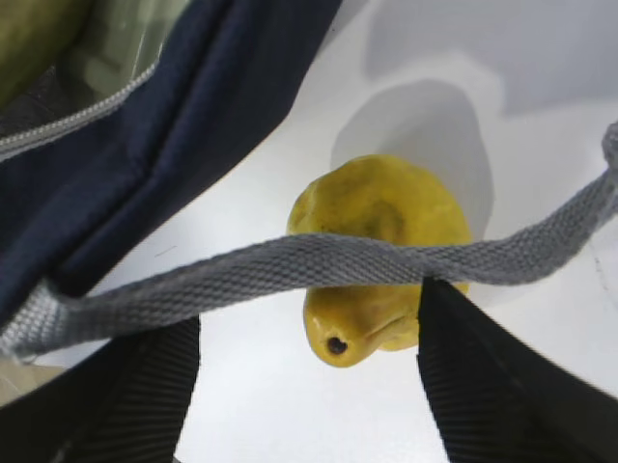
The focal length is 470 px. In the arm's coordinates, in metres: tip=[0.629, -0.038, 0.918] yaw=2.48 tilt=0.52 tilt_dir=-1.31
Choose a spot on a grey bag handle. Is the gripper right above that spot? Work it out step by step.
Grey bag handle: at (319, 265)
Spot straight below the gripper: (328, 296)
Offset right in the image ≈ 0.008 m
Offset up in the image ≈ 0.015 m
Image right, in the arm's axes = (cos(yaw), sin(yaw)) = (cos(2.48), sin(2.48)) = (-0.789, 0.614)
Image up, in the arm's axes = (-sin(yaw), cos(yaw)) = (-0.614, -0.789)
Move = offset right · image right + offset up · image up = 0.008 · (-0.789, 0.614) + 0.015 · (-0.614, -0.789) = (-0.016, -0.007) m
Target = tip + move = (0.629, -0.038) + (-0.016, -0.007) = (0.613, -0.045) m
Length of the move = √((-0.016)² + (-0.007)²) = 0.017 m
Lined up (within 0.02 m)? 0.017 < 0.02, so yes
